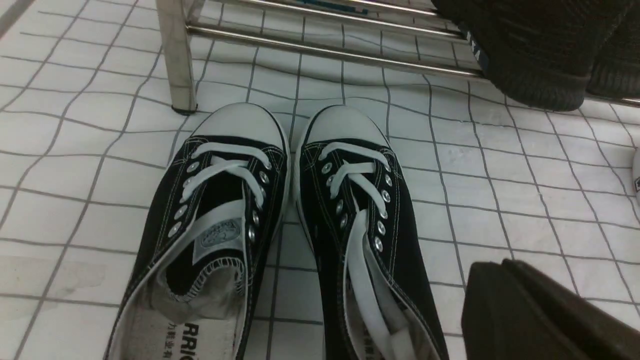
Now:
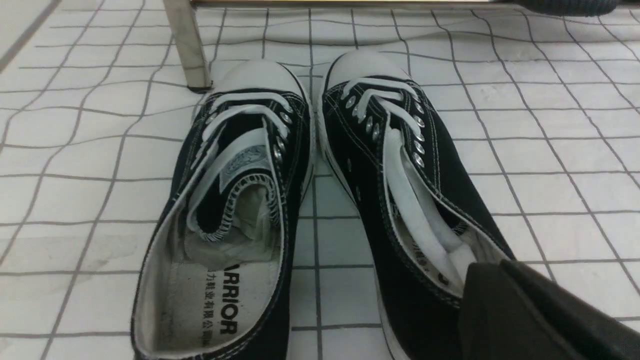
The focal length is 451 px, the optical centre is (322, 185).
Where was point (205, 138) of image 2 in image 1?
[185, 196]
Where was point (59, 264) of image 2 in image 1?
[26, 287]
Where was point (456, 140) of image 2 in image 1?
[417, 203]
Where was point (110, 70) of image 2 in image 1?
[96, 74]
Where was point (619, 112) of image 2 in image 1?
[568, 192]
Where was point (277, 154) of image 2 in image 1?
[251, 233]
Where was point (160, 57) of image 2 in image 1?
[147, 67]
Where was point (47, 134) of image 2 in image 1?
[26, 141]
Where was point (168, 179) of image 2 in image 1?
[143, 208]
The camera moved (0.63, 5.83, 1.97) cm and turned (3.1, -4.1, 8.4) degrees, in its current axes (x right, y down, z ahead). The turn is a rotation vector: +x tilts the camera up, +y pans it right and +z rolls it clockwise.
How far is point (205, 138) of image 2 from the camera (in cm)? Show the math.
In image 1: (185, 196)
Lens distortion: small
With the camera's turn undone = (185, 196) rotated by (-3.1, 4.1, -8.4) degrees = (224, 237)
Disparity in y = 237 − 138 = 99 px
Pixels from centre = 237 − 185 = 52 px
Depth = (focal length × move down − pixels from centre × move ahead) / disparity = (451 × 5.83 − 52 × 1.97) / 99 = (2629.33 − 102.44) / 99 = 2526.89 / 99 = 25.5 cm
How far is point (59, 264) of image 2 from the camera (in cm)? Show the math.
In image 1: (26, 287)
Lens distortion: small
With the camera's turn undone = (26, 287) rotated by (-3.1, 4.1, -8.4) degrees = (85, 347)
Disparity in y = 347 − 264 = 83 px
Pixels from centre = 347 − 185 = 162 px
Depth = (focal length × move down − pixels from centre × move ahead) / disparity = (451 × 5.83 − 162 × 1.97) / 83 = (2629.33 − 319.14) / 83 = 2310.19 / 83 = 27.8 cm
